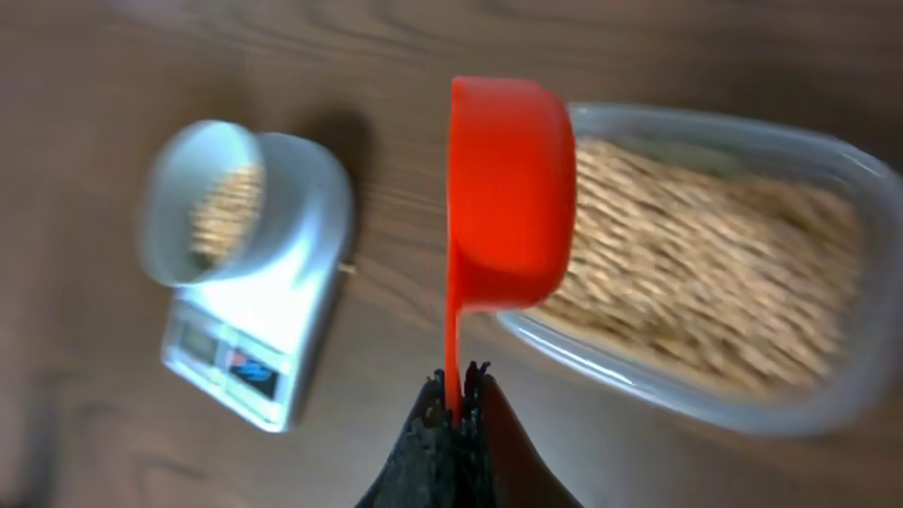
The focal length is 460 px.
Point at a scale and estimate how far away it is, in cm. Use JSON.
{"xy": [246, 316], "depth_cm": 36.4}
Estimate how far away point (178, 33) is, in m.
0.537
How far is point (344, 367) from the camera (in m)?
0.339
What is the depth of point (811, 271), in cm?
18.3
